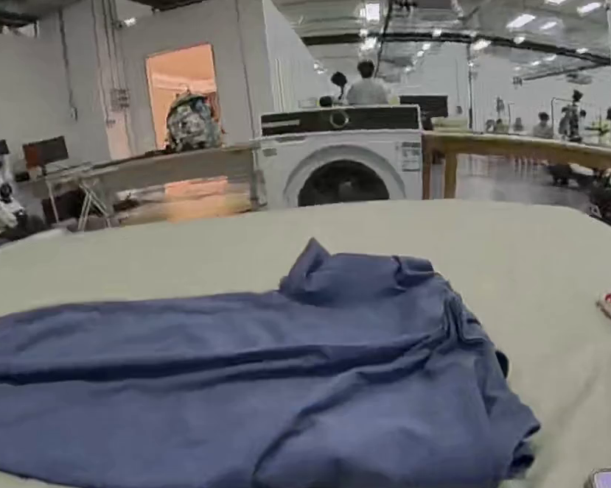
Estimate the camera's range to point (462, 250). Report lengths in feet. Reply in plain English. -> Maybe 2.1 feet.
What's the depth to point (326, 226)? Report lengths in feet. Reply in plain English. -> It's about 2.8 feet away.
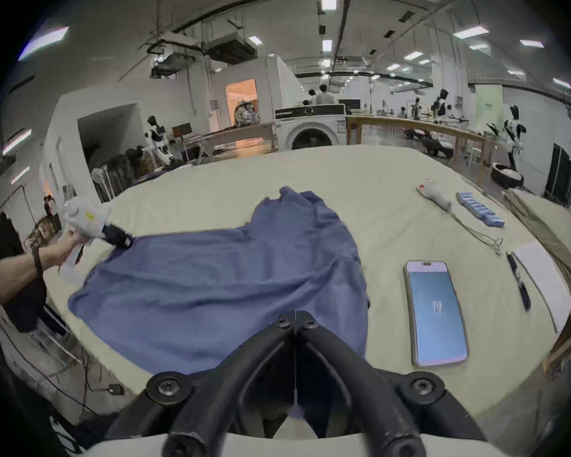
Estimate the camera's range to point (352, 244). Report lengths in feet. Reply in plain English. -> Maybe 0.9 feet.
What's the depth to point (308, 261)? Report lengths in feet. Reply in plain English. -> It's about 0.9 feet away.
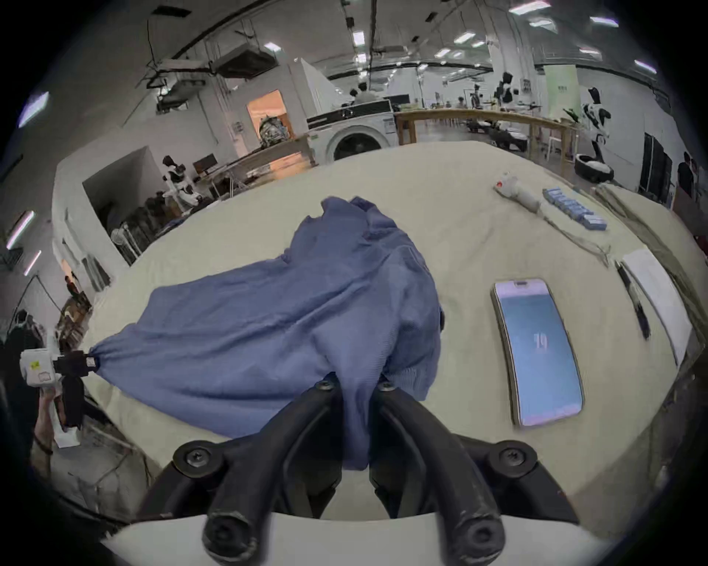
Estimate the camera's range to point (408, 153). Report lengths in feet. Reply in plain English. -> Maybe 2.3 feet.
What's the depth to point (467, 349)? Report lengths in feet. Reply in plain English. -> It's about 0.6 feet away.
